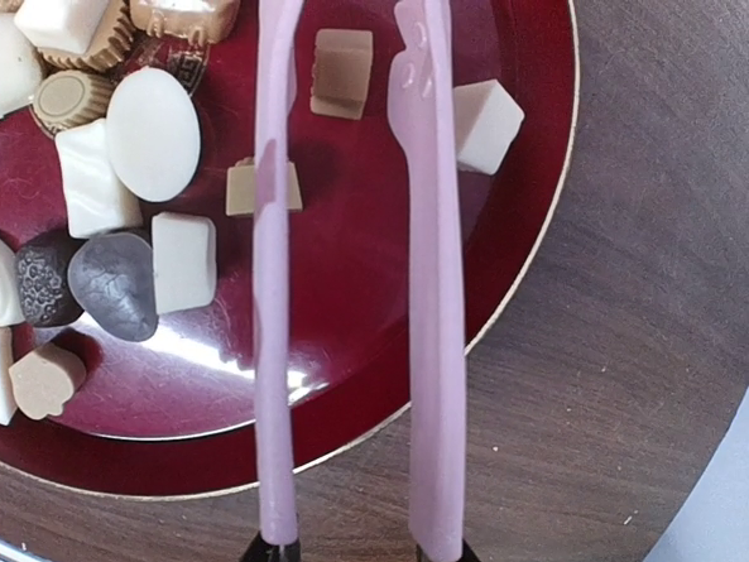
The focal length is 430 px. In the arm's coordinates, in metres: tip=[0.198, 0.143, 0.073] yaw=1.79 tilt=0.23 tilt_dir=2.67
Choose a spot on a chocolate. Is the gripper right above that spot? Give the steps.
Chocolate: pixel (110, 274)
Going straight down, the gripper lands at: (338, 441)
Error right in the image ≈ -0.063 m
Error up in the image ≈ 0.058 m
Image right, in the arm's axes = (cos(yaw), sin(yaw)) = (cos(1.79), sin(1.79)) = (-0.217, 0.976)
Image up, in the arm's axes = (-sin(yaw), cos(yaw)) = (-0.976, -0.217)
Move = error right · image right + error up · image up = -0.063 · (-0.217, 0.976) + 0.058 · (-0.976, -0.217) = (-0.043, -0.074) m
Goal = tip + move = (0.198, 0.143) + (-0.043, -0.074) = (0.155, 0.069) m
Distance to move = √((-0.043)² + (-0.074)²) = 0.086 m
Lined up (within 0.02 m)? 0.086 ≥ 0.02, so no
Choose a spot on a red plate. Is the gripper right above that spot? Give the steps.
Red plate: pixel (166, 400)
Going straight down, the gripper lands at: (338, 441)
Error right in the image ≈ -0.060 m
Error up in the image ≈ 0.006 m
Image right, in the arm's axes = (cos(yaw), sin(yaw)) = (cos(1.79), sin(1.79)) = (-0.217, 0.976)
Image up, in the arm's axes = (-sin(yaw), cos(yaw)) = (-0.976, -0.217)
Move = error right · image right + error up · image up = -0.060 · (-0.217, 0.976) + 0.006 · (-0.976, -0.217) = (0.007, -0.060) m
Goal = tip + move = (0.198, 0.143) + (0.007, -0.060) = (0.205, 0.083) m
Distance to move = √(0.007² + (-0.060)²) = 0.060 m
Lined up (within 0.02 m)? 0.060 ≥ 0.02, so no
